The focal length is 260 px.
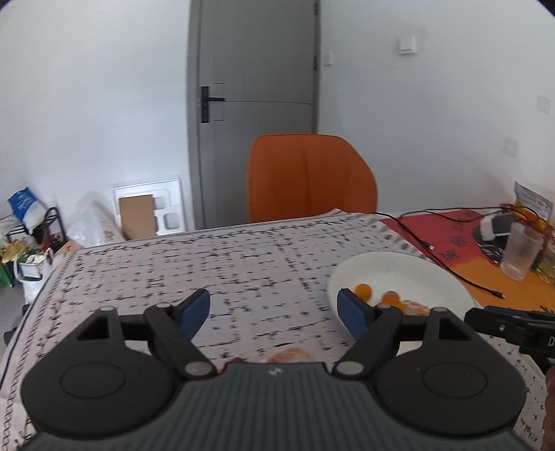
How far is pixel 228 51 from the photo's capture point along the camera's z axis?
130.7 centimetres

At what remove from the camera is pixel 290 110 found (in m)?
1.61

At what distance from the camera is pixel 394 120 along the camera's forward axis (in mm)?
1029

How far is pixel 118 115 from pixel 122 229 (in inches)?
29.12

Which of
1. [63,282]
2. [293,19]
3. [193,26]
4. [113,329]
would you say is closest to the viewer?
[113,329]

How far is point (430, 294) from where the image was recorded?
1.037 feet

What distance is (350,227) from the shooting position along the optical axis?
524 mm

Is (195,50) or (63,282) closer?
(63,282)

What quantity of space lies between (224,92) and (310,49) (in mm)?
681

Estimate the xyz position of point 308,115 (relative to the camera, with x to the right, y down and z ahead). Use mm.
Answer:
(233, -816, 1669)

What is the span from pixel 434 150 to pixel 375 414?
1084mm

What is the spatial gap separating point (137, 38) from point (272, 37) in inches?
34.38

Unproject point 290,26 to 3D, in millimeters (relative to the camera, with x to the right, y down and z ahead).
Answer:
(99, -1383, 1334)

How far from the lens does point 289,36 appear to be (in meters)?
1.37

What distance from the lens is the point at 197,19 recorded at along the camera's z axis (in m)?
1.14

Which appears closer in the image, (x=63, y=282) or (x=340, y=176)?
(x=63, y=282)

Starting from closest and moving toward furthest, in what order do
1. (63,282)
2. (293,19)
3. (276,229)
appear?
(63,282), (276,229), (293,19)

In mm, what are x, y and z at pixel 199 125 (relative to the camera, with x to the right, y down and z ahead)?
(-473, -662, 1461)

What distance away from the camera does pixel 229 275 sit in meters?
0.37

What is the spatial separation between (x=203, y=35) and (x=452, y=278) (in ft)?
5.60

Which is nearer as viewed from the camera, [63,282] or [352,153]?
[63,282]

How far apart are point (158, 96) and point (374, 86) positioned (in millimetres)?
1239

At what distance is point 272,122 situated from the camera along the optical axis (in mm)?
1613
